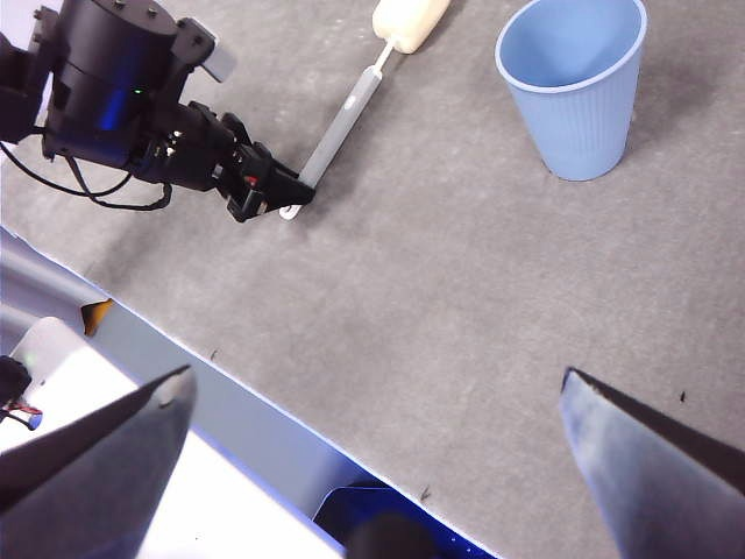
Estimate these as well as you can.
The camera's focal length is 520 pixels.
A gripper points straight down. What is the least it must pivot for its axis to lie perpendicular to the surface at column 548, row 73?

about 81 degrees

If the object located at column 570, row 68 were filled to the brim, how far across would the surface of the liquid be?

about 2.8 in

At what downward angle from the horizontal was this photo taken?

about 55 degrees

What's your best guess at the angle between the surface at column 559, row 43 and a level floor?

about 82 degrees

